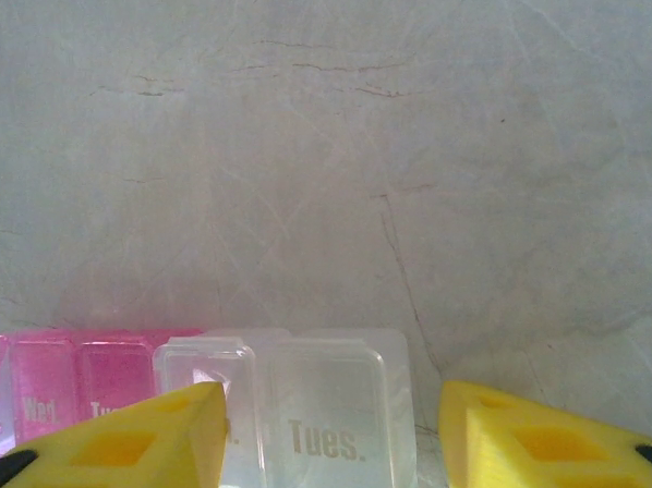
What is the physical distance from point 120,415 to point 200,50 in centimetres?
9.8

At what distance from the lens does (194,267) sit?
0.126 metres

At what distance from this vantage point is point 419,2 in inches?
3.83

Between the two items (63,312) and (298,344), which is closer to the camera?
(298,344)

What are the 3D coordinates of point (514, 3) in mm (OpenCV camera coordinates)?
(40, -51, 89)

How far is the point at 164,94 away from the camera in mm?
129

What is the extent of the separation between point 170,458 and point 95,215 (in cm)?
10.5

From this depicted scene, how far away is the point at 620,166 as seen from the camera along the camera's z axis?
83mm

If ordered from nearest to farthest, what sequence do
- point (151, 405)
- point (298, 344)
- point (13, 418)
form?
point (151, 405) < point (298, 344) < point (13, 418)

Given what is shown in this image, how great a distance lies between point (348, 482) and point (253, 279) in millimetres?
55

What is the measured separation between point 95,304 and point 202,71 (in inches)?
3.33

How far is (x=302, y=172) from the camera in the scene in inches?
4.36

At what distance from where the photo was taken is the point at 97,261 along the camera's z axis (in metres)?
0.143

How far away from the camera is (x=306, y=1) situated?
0.109m

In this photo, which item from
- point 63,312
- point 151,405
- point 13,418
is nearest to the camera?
point 151,405

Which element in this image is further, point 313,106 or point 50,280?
point 50,280

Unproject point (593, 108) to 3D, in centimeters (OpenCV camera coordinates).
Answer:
(5.3, -2.7, 8.4)

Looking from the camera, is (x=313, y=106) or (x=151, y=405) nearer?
(x=151, y=405)

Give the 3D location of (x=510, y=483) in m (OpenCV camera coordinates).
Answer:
(0.026, 0.034, 0.060)

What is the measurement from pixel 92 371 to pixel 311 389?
0.209 feet

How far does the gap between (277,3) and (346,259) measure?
2.75 inches

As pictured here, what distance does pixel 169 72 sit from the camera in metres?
0.127

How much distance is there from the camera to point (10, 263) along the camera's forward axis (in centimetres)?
16.2
